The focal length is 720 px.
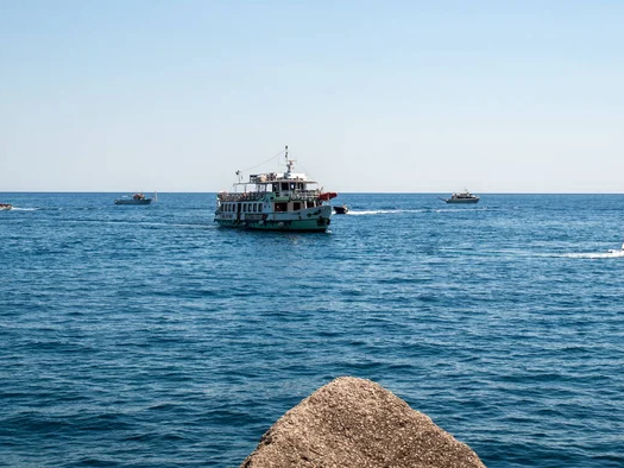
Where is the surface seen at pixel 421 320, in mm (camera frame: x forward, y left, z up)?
(38337, -5824, -4590)

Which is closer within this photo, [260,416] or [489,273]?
[260,416]

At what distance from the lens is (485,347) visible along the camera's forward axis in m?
31.4

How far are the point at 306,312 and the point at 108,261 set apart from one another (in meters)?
34.1

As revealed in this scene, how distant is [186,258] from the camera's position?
7316 centimetres

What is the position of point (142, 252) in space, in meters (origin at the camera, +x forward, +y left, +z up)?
(79.86, 18.76, -2.04)

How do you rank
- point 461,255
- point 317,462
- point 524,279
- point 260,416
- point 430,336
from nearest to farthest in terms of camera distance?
point 317,462 < point 260,416 < point 430,336 < point 524,279 < point 461,255

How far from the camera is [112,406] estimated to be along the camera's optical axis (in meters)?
22.7

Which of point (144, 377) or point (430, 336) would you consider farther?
point (430, 336)

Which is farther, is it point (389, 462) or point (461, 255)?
point (461, 255)

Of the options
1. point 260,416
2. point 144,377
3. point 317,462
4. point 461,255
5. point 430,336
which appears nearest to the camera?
point 317,462

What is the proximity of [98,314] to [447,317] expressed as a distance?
1907cm

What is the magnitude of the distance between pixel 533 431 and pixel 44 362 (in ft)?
60.6

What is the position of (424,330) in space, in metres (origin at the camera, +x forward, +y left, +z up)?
(35.18, -5.52, -4.74)

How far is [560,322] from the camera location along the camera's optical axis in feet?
124

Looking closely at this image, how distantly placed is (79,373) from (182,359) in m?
4.04

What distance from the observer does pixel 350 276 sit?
5897 cm

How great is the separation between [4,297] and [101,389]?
24.2 metres

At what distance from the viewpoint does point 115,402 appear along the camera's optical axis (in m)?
23.2

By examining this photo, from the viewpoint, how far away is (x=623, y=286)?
51476 mm

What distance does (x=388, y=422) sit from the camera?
922cm

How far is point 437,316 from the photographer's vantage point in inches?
1556

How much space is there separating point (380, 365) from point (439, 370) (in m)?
2.23
